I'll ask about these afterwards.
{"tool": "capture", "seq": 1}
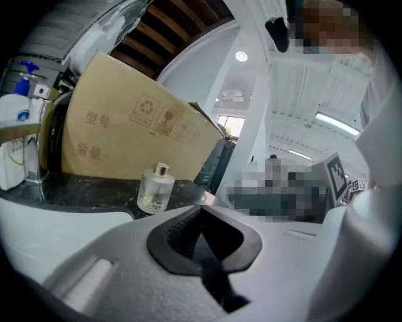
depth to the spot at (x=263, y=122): 1.214m
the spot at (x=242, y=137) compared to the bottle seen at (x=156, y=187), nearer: the bottle seen at (x=156, y=187)
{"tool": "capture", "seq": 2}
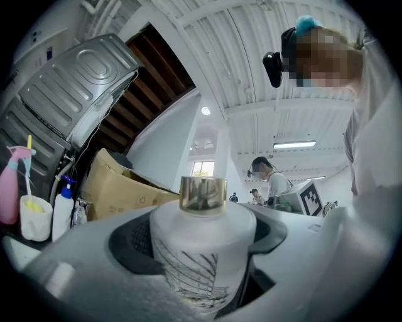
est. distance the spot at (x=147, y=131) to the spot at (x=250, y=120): 2.292m
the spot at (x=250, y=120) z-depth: 1.947m
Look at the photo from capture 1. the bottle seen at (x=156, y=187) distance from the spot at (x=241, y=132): 1.384m
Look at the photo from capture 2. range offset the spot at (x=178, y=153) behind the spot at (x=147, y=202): 0.618m
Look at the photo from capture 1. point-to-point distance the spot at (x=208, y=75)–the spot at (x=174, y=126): 0.743m
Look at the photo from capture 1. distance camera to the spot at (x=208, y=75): 0.643m
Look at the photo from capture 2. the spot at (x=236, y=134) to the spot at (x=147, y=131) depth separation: 0.688m
